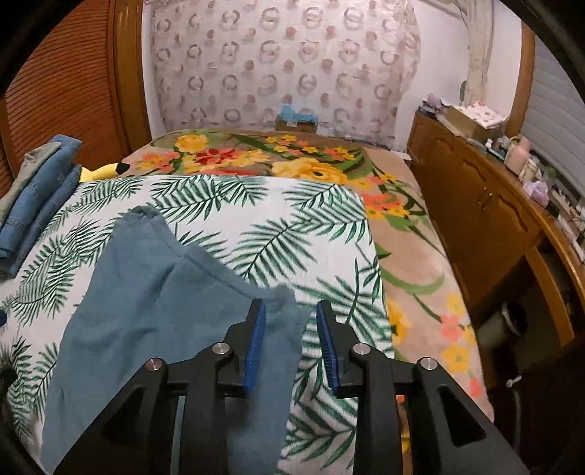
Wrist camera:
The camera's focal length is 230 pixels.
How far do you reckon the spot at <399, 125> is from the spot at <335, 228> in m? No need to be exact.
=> Somewhere around 1.95 m.
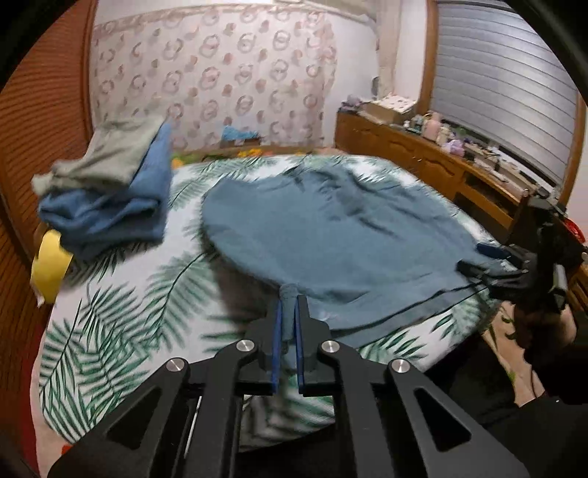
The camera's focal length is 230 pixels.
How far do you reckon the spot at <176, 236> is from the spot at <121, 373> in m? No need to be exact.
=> Somewhere around 0.17 m.
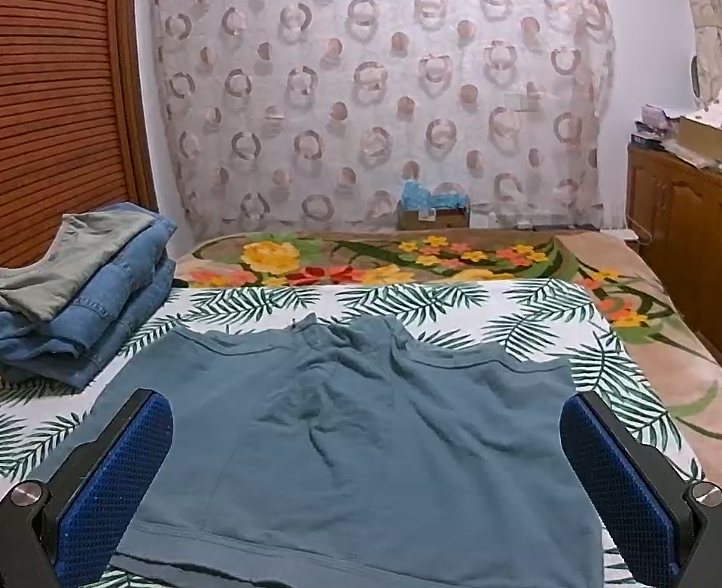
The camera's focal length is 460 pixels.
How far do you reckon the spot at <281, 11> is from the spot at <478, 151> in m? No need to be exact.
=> Somewhere around 1.19 m.
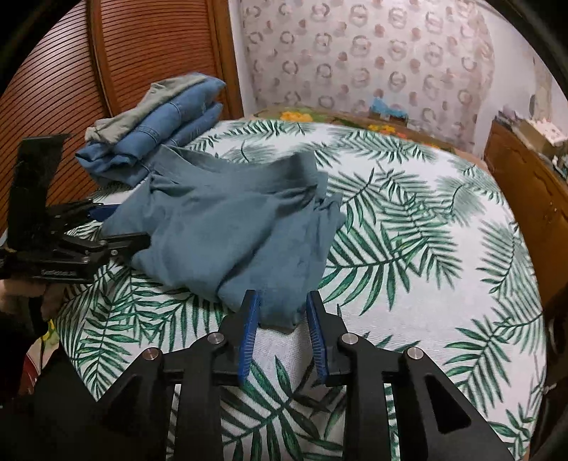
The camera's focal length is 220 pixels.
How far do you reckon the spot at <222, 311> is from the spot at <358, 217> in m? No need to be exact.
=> Somewhere around 0.15 m.
